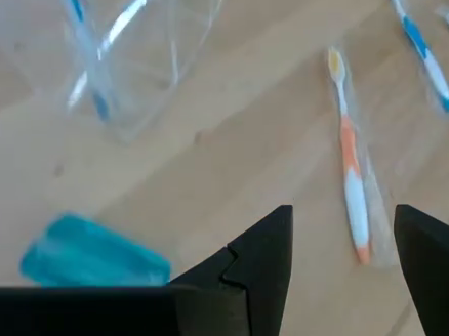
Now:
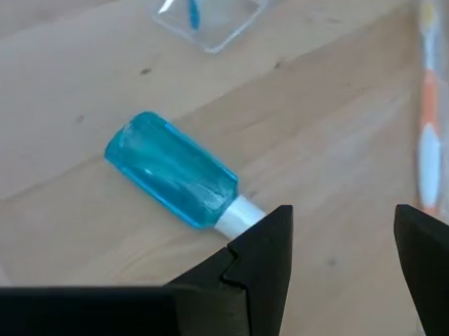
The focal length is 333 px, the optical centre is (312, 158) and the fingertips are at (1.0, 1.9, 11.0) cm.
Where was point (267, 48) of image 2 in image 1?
[184, 122]
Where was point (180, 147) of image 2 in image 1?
[104, 245]
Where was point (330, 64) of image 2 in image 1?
[249, 126]
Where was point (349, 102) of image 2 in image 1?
[272, 161]
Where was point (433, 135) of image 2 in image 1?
[355, 178]
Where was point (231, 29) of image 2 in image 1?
[145, 109]
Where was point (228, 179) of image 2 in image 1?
[159, 270]
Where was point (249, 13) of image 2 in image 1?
[162, 91]
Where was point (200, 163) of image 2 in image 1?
[126, 258]
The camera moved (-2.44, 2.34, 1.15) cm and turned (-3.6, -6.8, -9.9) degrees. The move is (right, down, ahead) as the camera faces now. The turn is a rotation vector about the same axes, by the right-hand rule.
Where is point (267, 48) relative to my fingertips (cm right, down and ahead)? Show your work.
Match in image 1: (184, 122)
Lens distortion: small
Corrected for the turn = (184, 122) rotated by (3.6, 6.8, 9.9) degrees = (236, 85)
Shift in y = 85 - 48 = 37 px
Pixels from centre = 85 - 158 = -73 px
Depth = (focal length * move down - pixels from centre * move ahead) / shift = (333 * 2.34 - (-73) * 1.15) / 37 = (779.22 - (-83.95)) / 37 = 863.17 / 37 = 23.3 cm
Right of the camera = (x - centre x) * depth / focal length = (267 - 312) * 23.3 / 333 = -3.1 cm
Down from the camera = (y - centre y) * depth / focal length = (48 - 158) * 23.3 / 333 = -7.7 cm
From the fingertips = (right, down, depth) - fingertips = (-3.1, -7.7, 23.3) - (1.0, 1.9, 11.0) = (-4.1, -9.6, 12.3) cm
Between the fingers? no
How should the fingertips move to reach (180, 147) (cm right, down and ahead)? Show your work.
Match in image 1: (104, 245)
Lens distortion: small
Corrected for the turn = (104, 245) rotated by (3.6, 6.8, 9.9) degrees = (148, 187)
Shift in y = 187 - 147 = 40 px
Pixels from centre = 187 - 158 = 29 px
Depth = (focal length * move down - pixels from centre * move ahead) / shift = (333 * 2.34 - 29 * 1.15) / 40 = (779.22 - 33.35) / 40 = 745.87 / 40 = 18.6 cm
Right of the camera = (x - centre x) * depth / focal length = (180 - 312) * 18.6 / 333 = -7.4 cm
Down from the camera = (y - centre y) * depth / focal length = (147 - 158) * 18.6 / 333 = -0.6 cm
From the fingertips = (right, down, depth) - fingertips = (-7.4, -0.6, 18.6) - (1.0, 1.9, 11.0) = (-8.4, -2.5, 7.6) cm
Between the fingers? no
